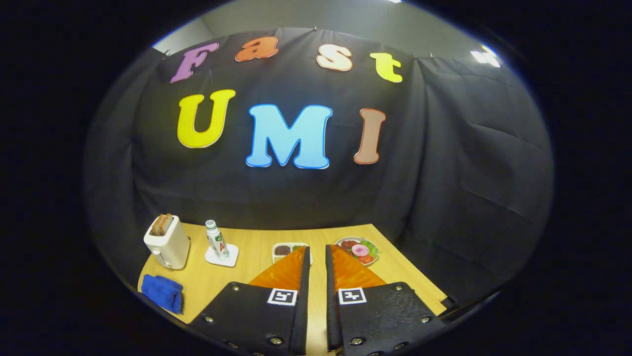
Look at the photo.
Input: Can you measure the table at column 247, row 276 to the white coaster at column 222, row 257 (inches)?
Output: Approximately 5.2 inches
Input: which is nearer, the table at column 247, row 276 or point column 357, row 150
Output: The table at column 247, row 276
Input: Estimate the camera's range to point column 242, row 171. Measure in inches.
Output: Approximately 22.7 inches
